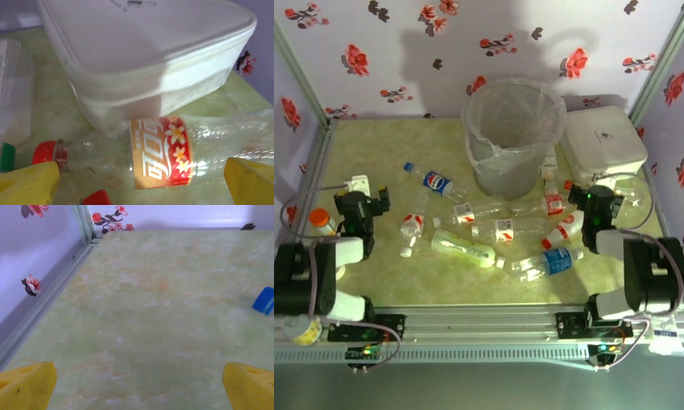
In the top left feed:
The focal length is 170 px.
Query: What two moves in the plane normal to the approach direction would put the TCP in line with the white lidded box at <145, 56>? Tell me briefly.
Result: About 0.005 metres to the right and 0.048 metres up.
